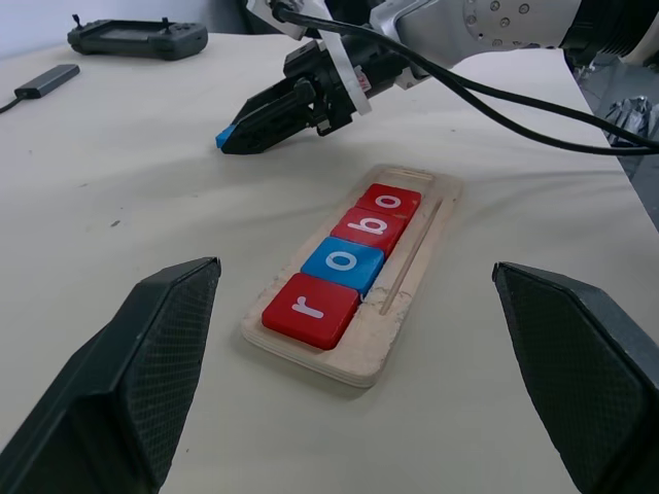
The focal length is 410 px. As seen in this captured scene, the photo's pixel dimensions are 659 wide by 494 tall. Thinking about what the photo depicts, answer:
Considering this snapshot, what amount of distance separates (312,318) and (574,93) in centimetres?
40.1

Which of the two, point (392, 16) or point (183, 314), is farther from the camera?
point (392, 16)

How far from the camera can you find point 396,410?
0.152 m

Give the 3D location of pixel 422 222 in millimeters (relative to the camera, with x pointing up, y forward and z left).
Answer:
(16, 235, -54)

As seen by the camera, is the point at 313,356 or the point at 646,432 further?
the point at 313,356

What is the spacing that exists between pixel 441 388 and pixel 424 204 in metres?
0.123

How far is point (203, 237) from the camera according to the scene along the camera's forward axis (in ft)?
0.785

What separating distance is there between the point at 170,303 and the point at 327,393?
10.3 cm

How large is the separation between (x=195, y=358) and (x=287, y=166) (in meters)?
0.243

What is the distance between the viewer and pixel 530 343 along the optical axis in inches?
3.42

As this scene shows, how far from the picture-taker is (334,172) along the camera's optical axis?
30.2 cm

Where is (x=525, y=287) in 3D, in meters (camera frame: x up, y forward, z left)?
(-0.008, 0.087, -0.042)

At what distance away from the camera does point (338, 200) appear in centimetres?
27.2

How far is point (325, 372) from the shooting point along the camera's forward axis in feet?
0.529

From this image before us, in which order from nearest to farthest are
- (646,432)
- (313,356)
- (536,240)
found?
(646,432)
(313,356)
(536,240)

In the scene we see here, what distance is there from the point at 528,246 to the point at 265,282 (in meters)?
0.148

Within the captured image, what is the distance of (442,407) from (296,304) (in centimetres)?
7.3

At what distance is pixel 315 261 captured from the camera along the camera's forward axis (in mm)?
202

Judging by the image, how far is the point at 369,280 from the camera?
0.192m

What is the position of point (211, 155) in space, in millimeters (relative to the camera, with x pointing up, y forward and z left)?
(76, 324, 95)

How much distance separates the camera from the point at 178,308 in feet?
0.246

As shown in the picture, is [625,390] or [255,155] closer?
[625,390]

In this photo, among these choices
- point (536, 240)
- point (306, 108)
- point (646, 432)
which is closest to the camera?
point (646, 432)
